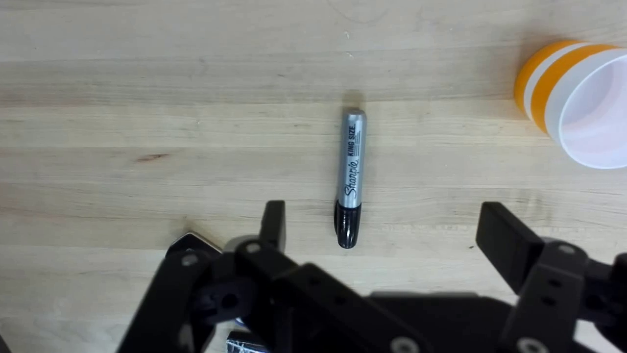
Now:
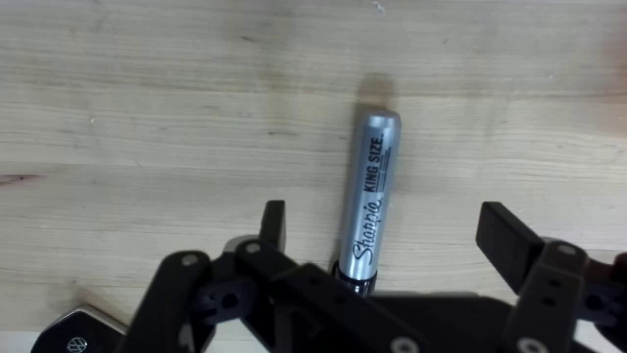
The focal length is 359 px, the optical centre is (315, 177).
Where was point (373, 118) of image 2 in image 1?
[350, 115]
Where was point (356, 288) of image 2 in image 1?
[349, 213]
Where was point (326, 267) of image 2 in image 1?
[332, 205]
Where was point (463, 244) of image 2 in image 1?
[414, 187]
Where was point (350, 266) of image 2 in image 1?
[344, 200]
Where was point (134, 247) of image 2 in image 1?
[220, 195]
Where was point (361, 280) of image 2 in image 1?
[351, 208]
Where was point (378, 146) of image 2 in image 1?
[353, 130]
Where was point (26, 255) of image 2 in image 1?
[159, 201]
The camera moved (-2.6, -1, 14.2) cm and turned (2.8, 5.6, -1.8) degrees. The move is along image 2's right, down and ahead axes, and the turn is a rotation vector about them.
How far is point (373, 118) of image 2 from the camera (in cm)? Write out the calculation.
Same point in image 1: (350, 115)
Lens distortion: small
Corrected for the turn = (350, 115) rotated by (-2.8, -5.6, 1.8) degrees = (316, 134)
Disparity in x = 316 − 373 = -57 px
Pixels from centre = 316 − 315 = 1 px
Depth = (focal length × move right − pixels from centre × move ahead) / disparity = (359 × (-2.6) − 1 × 14.2) / (-57) = (-933.4 − 14.2) / (-57) = -947.6 / (-57) = 16.6 cm
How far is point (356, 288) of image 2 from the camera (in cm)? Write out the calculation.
Same point in image 1: (349, 213)
Lens distortion: small
Corrected for the turn = (349, 213) rotated by (-2.8, -5.6, 1.8) degrees = (312, 231)
Disparity in y = 231 − 288 = -57 px
Pixels from centre = 231 − 177 = 54 px
Depth = (focal length × move down − pixels from centre × move ahead) / disparity = (359 × (-1) − 54 × 14.2) / (-57) = (-359 − 766.8) / (-57) = -1125.8 / (-57) = 19.8 cm
